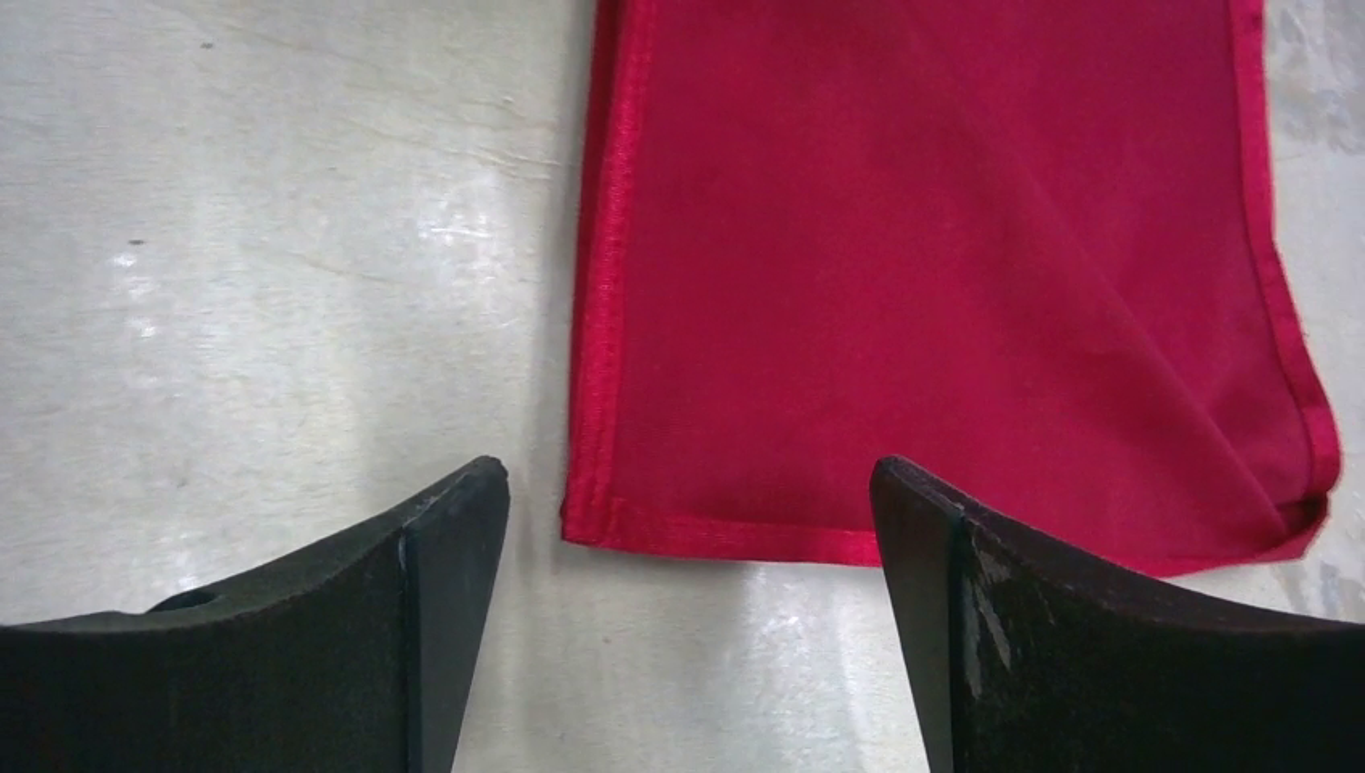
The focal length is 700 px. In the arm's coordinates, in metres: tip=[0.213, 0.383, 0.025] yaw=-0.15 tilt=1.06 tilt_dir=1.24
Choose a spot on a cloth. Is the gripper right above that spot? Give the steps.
Cloth: pixel (931, 261)
Going straight down, the gripper lands at: (667, 471)
Gap right in the image: about 0.075 m
Gap up in the image: about 0.058 m
Image right, in the arm's axes = (cos(yaw), sin(yaw)) = (cos(-0.15), sin(-0.15)) = (0.989, -0.149)
Image up, in the arm's axes = (-sin(yaw), cos(yaw)) = (0.149, 0.989)
Move = gap right * image right + gap up * image up = 0.075 * (0.989, -0.149) + 0.058 * (0.149, 0.989) = (0.083, 0.046) m
New position = tip + move = (0.213, 0.383) + (0.083, 0.046) = (0.296, 0.429) m
Distance to move = sqrt(0.083^2 + 0.046^2) = 0.095 m
Lined up (within 0.02 m)? 0.095 >= 0.02, so no
